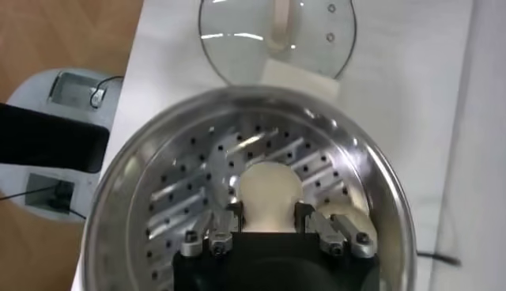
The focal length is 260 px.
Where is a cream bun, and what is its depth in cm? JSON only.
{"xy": [271, 194], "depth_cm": 22.6}
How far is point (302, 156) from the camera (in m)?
0.304
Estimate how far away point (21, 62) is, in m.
1.236
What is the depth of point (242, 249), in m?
0.148
